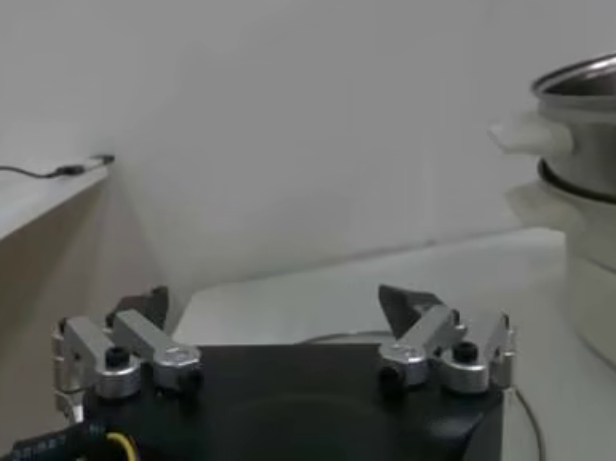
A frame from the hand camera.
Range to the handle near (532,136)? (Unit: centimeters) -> 39.0
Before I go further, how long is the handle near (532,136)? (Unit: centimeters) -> 6.4
